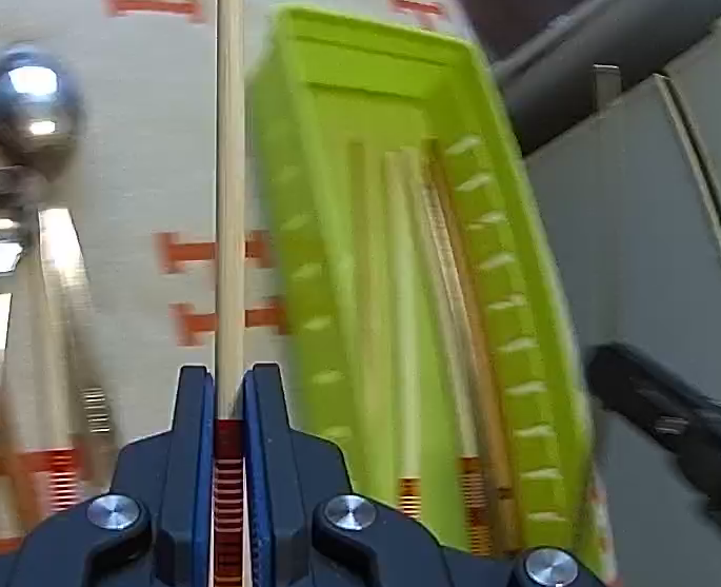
depth reading for the surface at column 58, row 377: 20.2cm
the surface at column 34, row 30 depth value: 22.9cm
the surface at column 407, row 497 range from camera: 26.7cm
the surface at column 1, row 11 observed depth: 22.2cm
camera-to-surface at column 435, row 507 distance: 27.5cm
camera range to the surface at column 513, row 469: 29.7cm
